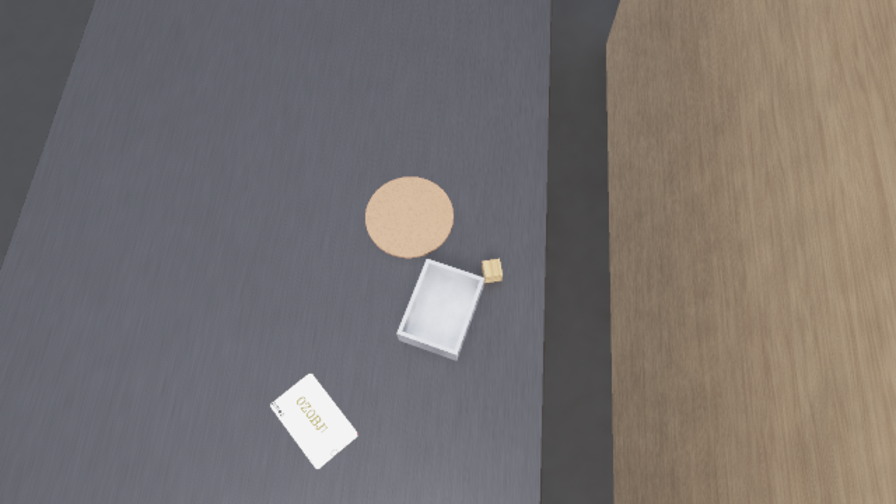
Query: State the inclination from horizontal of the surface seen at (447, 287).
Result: Approximately 0 degrees
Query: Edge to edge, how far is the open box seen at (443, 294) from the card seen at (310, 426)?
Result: Approximately 9.5 centimeters
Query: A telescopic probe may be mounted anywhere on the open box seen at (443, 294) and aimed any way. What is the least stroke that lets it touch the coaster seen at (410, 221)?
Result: Approximately 1.6 centimeters
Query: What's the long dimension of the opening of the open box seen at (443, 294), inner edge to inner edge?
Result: Approximately 8.2 centimeters
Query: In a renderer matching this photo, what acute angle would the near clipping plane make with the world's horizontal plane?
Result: Approximately 22 degrees
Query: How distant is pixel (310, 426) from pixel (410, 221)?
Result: Approximately 25.5 centimeters
